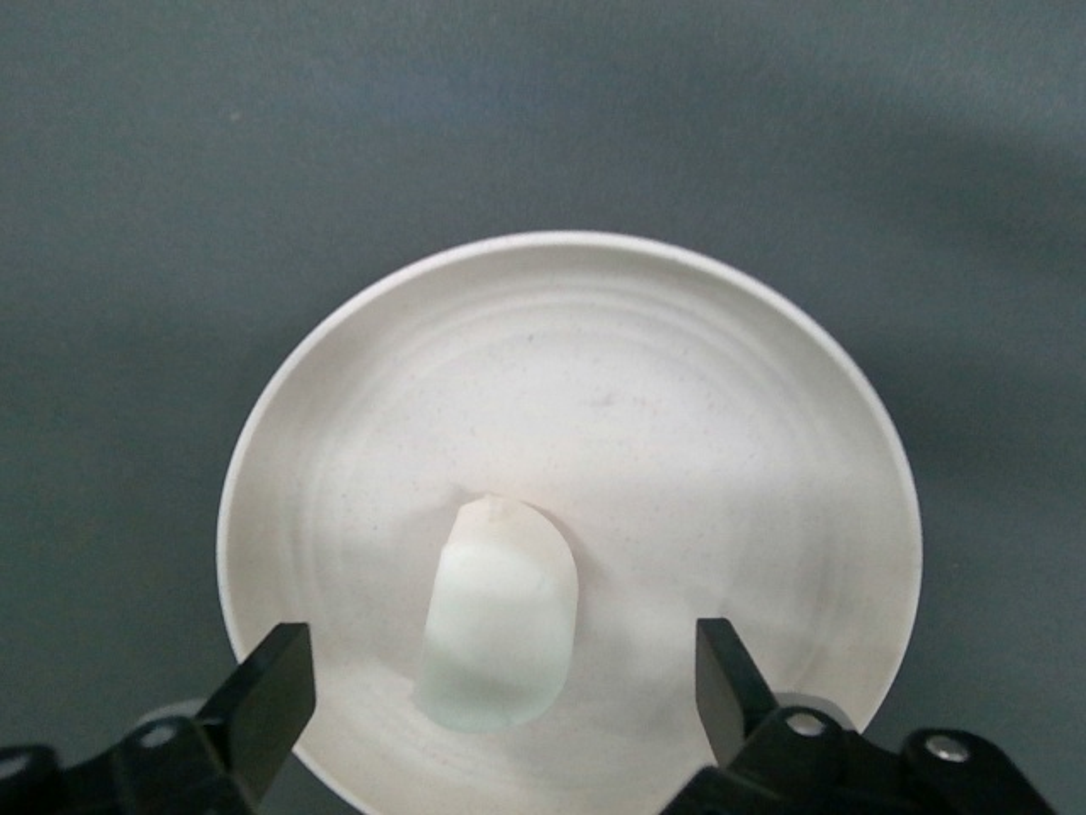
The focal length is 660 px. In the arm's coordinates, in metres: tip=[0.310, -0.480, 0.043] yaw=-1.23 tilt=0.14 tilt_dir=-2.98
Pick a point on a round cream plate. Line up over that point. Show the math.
Round cream plate: pixel (594, 391)
Where the gripper would land: (514, 614)
Gap right in the image ≈ 0.025 m
Gap up in the image ≈ 0.060 m
Image right, in the arm's axes = (cos(yaw), sin(yaw)) = (cos(-1.23), sin(-1.23)) = (0.334, -0.942)
Image up, in the arm's axes = (-sin(yaw), cos(yaw)) = (0.942, 0.334)
Move = gap right × image right + gap up × image up = 0.025 × (0.334, -0.942) + 0.060 × (0.942, 0.334) = (0.065, -0.004) m
Target = tip + move = (0.310, -0.480) + (0.065, -0.004) = (0.375, -0.484) m
Distance to move = √(0.065² + (-0.004)²) = 0.065 m
Lined up before moving (within 0.02 m)? 0.065 ≥ 0.02, so no
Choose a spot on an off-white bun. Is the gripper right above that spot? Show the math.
Off-white bun: pixel (501, 620)
Where the gripper would land: (514, 614)
Gap right in the image ≈ -0.003 m
Gap up in the image ≈ -0.001 m
Image right, in the arm's axes = (cos(yaw), sin(yaw)) = (cos(-1.23), sin(-1.23)) = (0.334, -0.942)
Image up, in the arm's axes = (-sin(yaw), cos(yaw)) = (0.942, 0.334)
Move = gap right × image right + gap up × image up = -0.003 × (0.334, -0.942) + (-0.001) × (0.942, 0.334) = (-0.002, 0.002) m
Target = tip + move = (0.310, -0.480) + (-0.002, 0.002) = (0.308, -0.478) m
Distance to move = √((-0.002)² + 0.002²) = 0.003 m
Lined up (within 0.02 m)? 0.003 < 0.02, so yes
